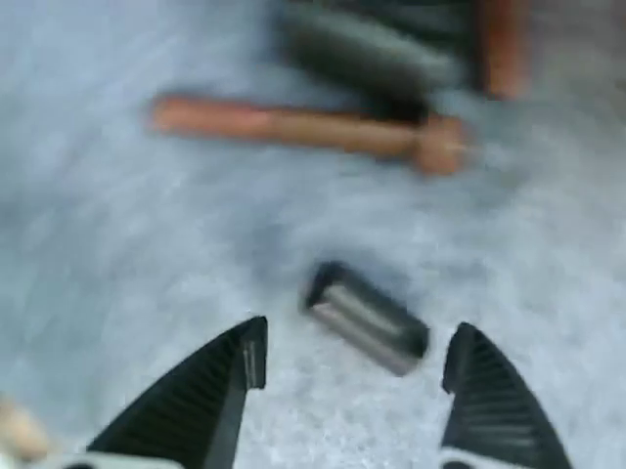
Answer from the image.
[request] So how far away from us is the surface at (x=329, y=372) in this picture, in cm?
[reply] 14.9 cm.
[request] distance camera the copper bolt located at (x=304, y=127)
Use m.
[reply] About 0.111 m.
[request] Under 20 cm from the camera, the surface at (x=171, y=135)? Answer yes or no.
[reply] Yes.
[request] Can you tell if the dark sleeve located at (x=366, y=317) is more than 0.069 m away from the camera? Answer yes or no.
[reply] Yes.
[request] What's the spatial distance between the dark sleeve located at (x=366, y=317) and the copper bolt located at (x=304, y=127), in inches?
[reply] Best guess: 2.1 in.
